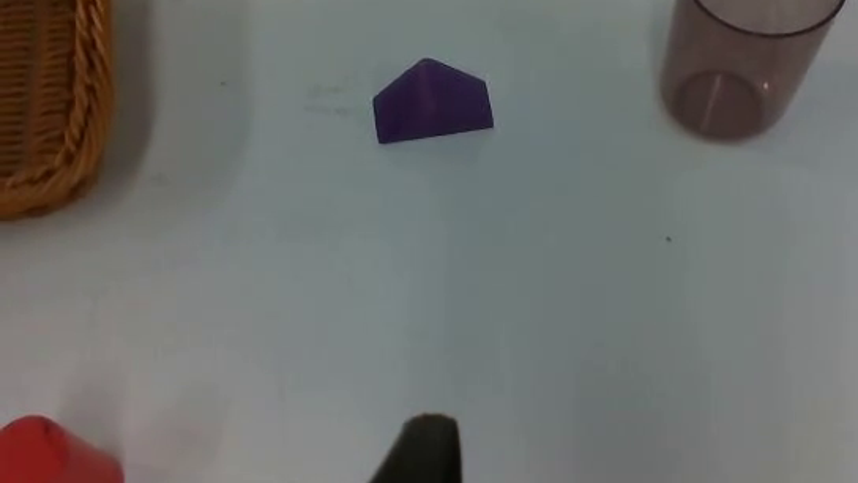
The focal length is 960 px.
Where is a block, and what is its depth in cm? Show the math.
Pixel: (431, 103)
Endpoints: (373, 106), (487, 89)
Span in pixels = √((487 - 373)² + (106 - 89)²) = 115 px
Real span ≈ 5.9 cm
Depth = focal length · real span / span in pixels = 960 · 5.9 / 115 = 49.3 cm
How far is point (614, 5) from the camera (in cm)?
52.2
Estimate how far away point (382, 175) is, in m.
0.475
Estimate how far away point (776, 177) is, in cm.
47.2
